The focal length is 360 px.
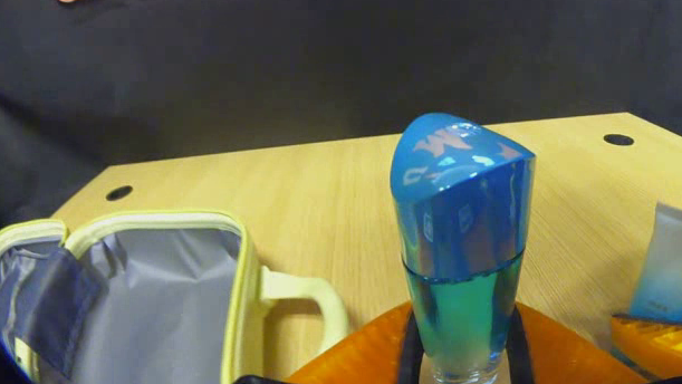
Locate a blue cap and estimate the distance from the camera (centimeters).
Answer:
[462,251], 8.9 centimeters

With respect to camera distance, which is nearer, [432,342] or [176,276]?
[432,342]

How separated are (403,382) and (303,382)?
0.029m

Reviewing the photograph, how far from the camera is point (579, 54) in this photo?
19.67 inches

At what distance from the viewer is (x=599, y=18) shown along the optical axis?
1.460ft

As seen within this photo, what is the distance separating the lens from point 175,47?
0.534 metres

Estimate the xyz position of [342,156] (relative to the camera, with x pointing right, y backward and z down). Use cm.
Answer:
(0.1, -58.3, -6.4)

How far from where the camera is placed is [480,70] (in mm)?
549

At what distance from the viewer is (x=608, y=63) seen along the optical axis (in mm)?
499

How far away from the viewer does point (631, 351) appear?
13.9 centimetres

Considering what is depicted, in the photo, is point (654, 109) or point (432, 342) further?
point (654, 109)

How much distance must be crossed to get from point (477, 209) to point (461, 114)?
585mm

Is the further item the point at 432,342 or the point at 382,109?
the point at 382,109

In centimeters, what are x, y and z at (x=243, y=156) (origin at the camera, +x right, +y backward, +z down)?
(-18.4, -65.0, -6.7)

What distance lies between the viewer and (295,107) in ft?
2.008

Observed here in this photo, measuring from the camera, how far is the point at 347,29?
0.515m

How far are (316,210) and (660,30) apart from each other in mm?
753

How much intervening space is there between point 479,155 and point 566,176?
0.429m

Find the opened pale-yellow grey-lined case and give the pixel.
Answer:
(133, 312)
